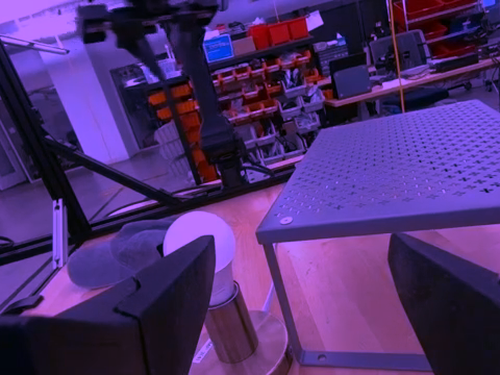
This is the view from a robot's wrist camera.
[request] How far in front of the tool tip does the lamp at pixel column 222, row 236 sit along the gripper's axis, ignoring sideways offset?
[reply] about 0.145 metres
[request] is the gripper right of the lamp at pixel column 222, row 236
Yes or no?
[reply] yes
